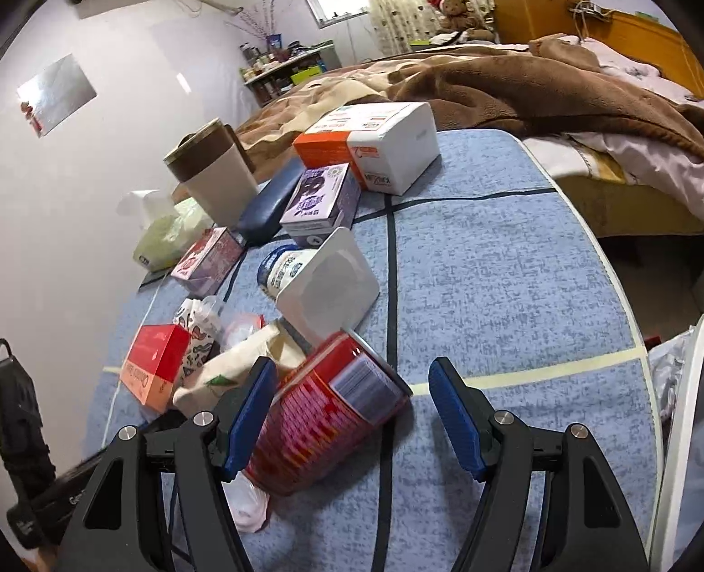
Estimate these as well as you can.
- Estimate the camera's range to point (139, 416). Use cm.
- 19.7 centimeters
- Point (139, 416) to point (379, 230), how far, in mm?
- 292 millimeters
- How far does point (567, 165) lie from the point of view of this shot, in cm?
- 35.1 centimeters
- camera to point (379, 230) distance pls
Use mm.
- 229 millimeters
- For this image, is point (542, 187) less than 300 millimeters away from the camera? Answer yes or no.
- yes
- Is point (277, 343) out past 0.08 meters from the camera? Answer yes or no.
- yes
